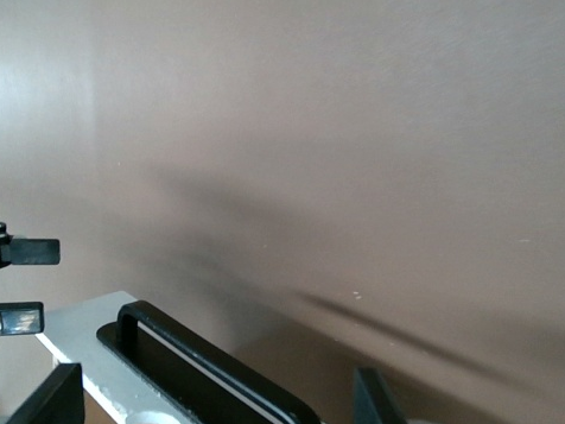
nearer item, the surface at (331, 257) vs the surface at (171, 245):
The surface at (331, 257).
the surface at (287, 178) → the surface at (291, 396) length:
19.2 cm.
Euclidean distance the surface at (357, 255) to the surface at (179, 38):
26.7 cm.
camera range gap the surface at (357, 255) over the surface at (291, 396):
12.1 cm.
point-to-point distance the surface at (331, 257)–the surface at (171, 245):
22.0 cm.
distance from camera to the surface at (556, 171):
24.6 cm.
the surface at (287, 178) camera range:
37.2 cm.
